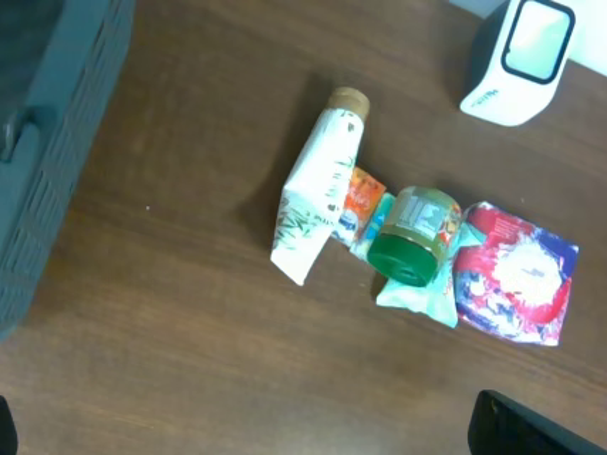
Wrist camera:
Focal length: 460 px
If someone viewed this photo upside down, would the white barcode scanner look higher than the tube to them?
no
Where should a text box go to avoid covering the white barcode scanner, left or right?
left
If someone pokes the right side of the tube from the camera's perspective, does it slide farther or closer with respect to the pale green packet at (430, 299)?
farther
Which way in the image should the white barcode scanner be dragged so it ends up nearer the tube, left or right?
left
